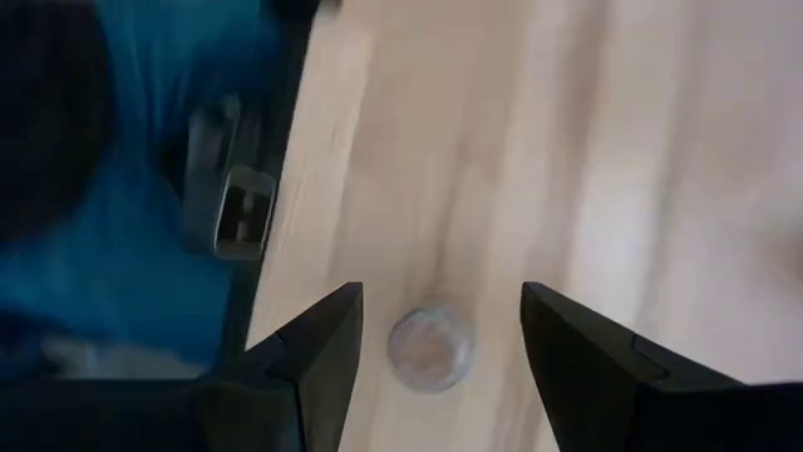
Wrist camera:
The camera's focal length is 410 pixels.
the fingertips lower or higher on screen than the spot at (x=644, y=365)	higher
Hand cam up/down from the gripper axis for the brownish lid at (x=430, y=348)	down
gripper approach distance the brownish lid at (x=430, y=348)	54 millimetres
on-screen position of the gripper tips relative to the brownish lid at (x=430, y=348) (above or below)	above
